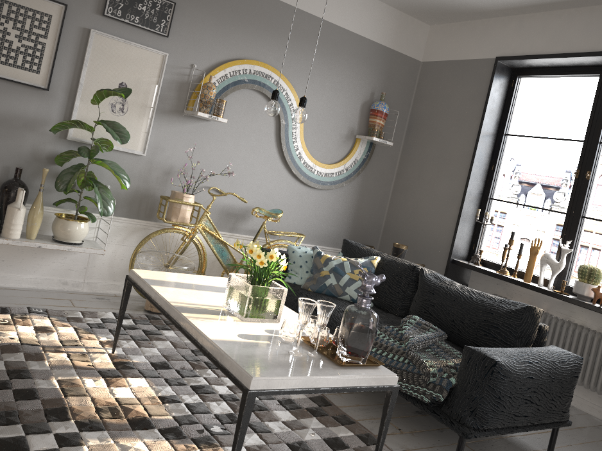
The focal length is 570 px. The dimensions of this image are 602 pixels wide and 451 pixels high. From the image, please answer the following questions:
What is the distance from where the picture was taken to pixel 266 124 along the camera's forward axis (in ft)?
16.0

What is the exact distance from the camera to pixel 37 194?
4.01 meters

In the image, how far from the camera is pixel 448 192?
520cm

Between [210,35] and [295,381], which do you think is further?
[210,35]

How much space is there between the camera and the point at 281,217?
5160 mm

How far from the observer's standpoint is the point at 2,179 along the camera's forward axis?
3.87 meters

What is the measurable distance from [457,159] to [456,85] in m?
0.73

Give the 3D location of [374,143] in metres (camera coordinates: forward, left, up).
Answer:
(5.52, -0.72, 0.81)

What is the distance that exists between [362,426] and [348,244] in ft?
5.88

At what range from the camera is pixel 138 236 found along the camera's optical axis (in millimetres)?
4470

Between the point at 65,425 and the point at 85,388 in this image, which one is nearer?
the point at 65,425

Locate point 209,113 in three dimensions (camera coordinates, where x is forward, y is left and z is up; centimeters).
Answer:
(454, 74, 91)

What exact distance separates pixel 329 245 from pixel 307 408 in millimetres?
2563

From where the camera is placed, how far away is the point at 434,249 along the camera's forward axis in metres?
5.25

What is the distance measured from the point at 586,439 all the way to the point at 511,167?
130 feet

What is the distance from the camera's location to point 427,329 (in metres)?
3.41

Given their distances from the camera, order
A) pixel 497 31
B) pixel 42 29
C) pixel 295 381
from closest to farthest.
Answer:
pixel 295 381
pixel 42 29
pixel 497 31

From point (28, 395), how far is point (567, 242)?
3.75 m

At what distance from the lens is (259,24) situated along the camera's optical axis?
4649 millimetres

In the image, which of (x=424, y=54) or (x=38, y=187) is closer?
(x=38, y=187)

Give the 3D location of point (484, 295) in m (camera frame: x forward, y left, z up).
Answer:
(3.56, -1.14, -0.43)

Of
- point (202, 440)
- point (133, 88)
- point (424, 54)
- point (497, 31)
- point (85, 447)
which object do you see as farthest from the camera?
point (424, 54)

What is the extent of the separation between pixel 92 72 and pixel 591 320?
410 cm
